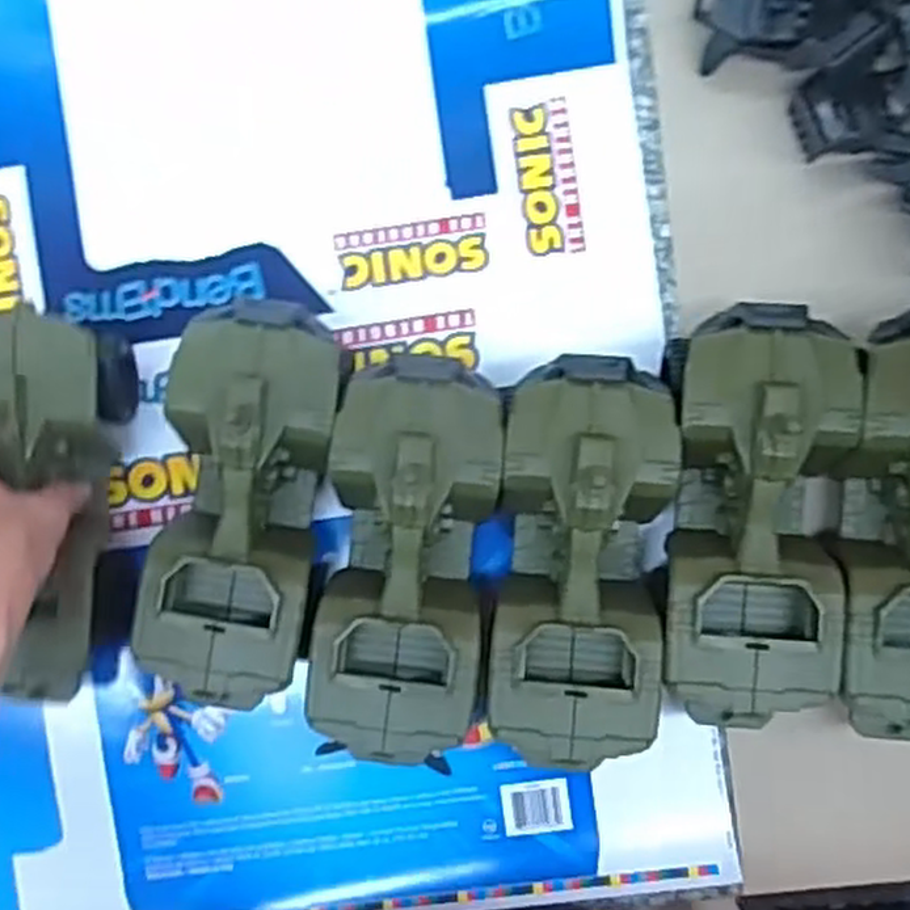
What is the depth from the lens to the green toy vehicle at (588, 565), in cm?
47.1
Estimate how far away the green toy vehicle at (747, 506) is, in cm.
46.4
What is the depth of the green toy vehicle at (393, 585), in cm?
47.7
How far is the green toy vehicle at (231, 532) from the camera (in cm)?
48.0
